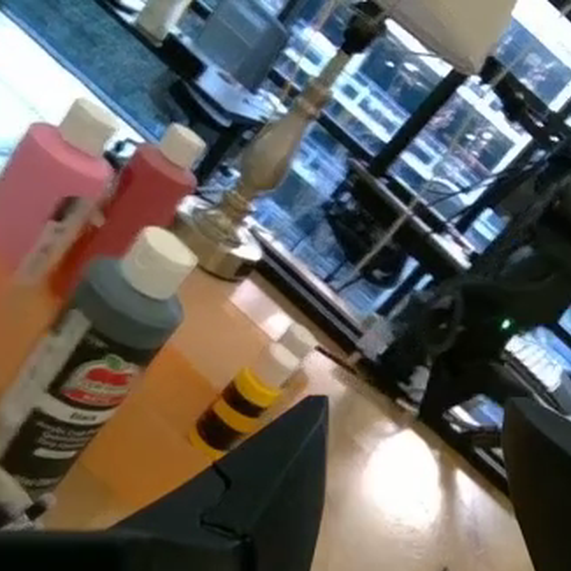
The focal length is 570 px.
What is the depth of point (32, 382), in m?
0.265
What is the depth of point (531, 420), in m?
0.092
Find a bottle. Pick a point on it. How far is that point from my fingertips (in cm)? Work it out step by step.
Where the fingertips would meet: pixel (414, 421), depth ~ 11.0 cm
Bottle: pixel (120, 317), depth ~ 25.2 cm
Forward = object depth - fingertip depth = 25.2 - 11.0 = 14.2 cm
Right of the fingertips ~ -11.7 cm
Down from the fingertips ~ -2.1 cm
Distance = sqrt(forward**2 + right**2 + down**2) = sqrt(14.2**2 + (-11.7)**2 + (-2.1)**2) = 18.5 cm
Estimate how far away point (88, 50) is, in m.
3.444
